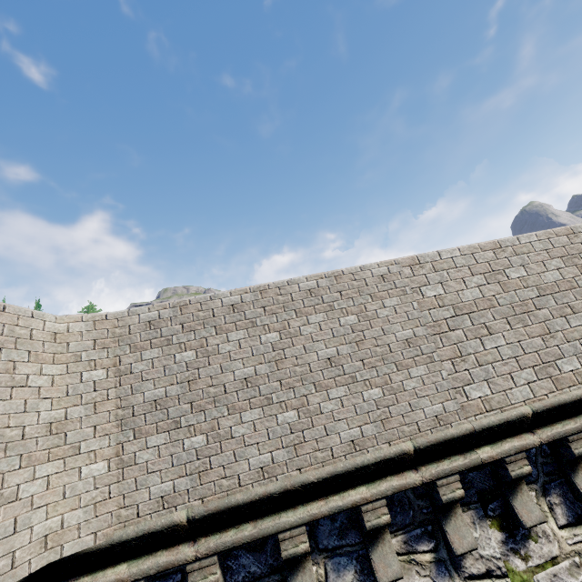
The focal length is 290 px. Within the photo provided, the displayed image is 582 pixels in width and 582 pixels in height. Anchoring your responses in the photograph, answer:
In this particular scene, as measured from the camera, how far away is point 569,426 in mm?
3928

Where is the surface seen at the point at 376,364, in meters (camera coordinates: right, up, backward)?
(1.16, -1.00, -3.96)

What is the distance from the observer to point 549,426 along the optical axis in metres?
3.97

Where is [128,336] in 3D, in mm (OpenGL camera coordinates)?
(-2132, -603, -3822)

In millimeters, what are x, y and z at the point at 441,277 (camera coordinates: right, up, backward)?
(2356, 206, -4555)

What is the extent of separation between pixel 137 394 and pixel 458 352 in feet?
14.1

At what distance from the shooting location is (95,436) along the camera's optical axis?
10.9 feet

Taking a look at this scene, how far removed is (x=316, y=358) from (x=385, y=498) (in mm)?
2020

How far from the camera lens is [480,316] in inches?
171

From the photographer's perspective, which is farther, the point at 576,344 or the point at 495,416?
the point at 576,344

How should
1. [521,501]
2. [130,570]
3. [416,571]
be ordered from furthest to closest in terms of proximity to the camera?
1. [521,501]
2. [416,571]
3. [130,570]

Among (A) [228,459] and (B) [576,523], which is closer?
(A) [228,459]

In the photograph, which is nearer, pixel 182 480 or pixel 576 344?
pixel 182 480

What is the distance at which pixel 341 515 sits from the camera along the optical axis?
146 inches

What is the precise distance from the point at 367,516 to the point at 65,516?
3.25 m

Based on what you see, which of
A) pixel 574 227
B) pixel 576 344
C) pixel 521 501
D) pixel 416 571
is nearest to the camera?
pixel 416 571

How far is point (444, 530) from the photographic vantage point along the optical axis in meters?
3.62

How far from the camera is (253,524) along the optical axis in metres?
3.29

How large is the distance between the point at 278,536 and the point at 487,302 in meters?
4.24

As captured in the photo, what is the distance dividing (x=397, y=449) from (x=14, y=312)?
4.64 meters

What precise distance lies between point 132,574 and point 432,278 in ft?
17.0

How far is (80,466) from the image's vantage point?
315cm

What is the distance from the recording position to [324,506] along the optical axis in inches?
133
